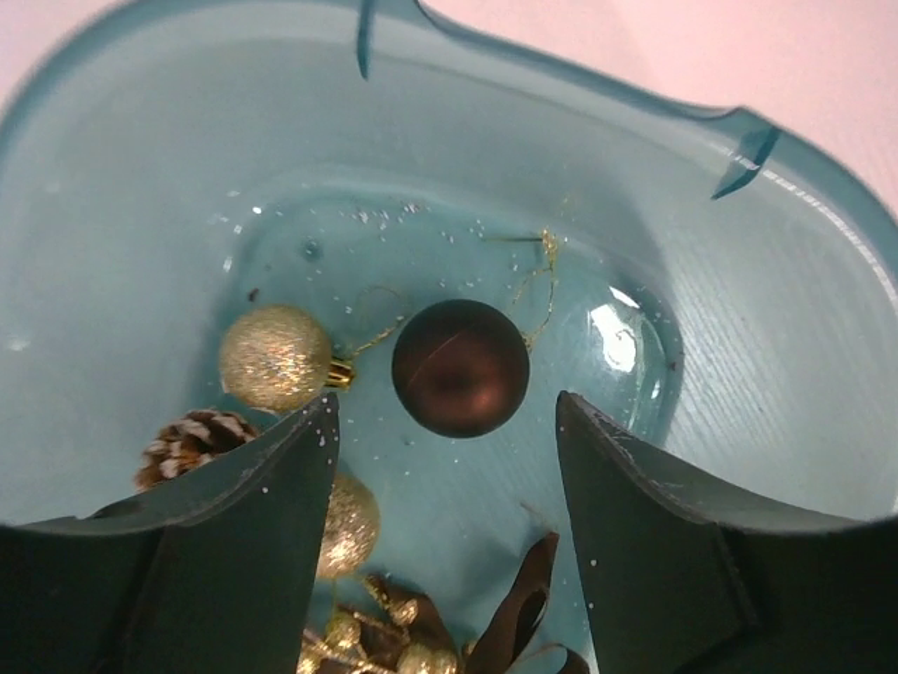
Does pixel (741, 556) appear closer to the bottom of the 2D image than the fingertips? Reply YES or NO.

YES

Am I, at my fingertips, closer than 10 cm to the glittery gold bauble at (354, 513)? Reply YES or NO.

YES

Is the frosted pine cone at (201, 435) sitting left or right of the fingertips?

left

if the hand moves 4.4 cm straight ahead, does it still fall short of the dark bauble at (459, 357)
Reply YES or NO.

NO

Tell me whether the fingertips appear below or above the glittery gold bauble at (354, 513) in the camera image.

above

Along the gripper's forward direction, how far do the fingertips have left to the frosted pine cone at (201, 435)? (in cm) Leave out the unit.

1.0

